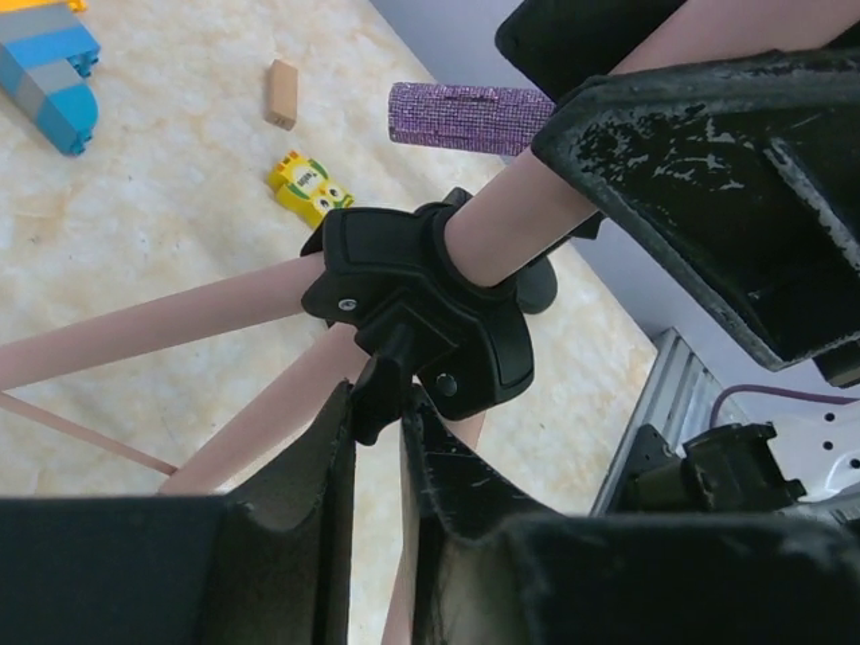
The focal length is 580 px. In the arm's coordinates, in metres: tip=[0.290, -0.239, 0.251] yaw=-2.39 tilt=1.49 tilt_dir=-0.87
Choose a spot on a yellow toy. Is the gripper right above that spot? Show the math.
Yellow toy: at (309, 188)
Where the gripper would land: (380, 397)
Gap right in the image ≈ 0.060 m (as if seen from straight overhead; perspective puts the point's pixel left of the landing spot)
Gap up in the image ≈ 0.311 m
Image right, in the arm's axes = (cos(yaw), sin(yaw)) = (cos(-2.39), sin(-2.39)) = (-0.731, -0.683)
Image up, in the arm's axes = (-sin(yaw), cos(yaw)) = (0.683, -0.731)
Move = gap right * image right + gap up * image up = 0.060 * (-0.731, -0.683) + 0.311 * (0.683, -0.731) = (0.169, -0.268) m
Target = tip + move = (0.290, -0.239) + (0.169, -0.268) = (0.459, -0.507) m
Length of the move = sqrt(0.169^2 + (-0.268)^2) = 0.317 m
Lined up (within 0.02 m)? 0.317 >= 0.02, so no
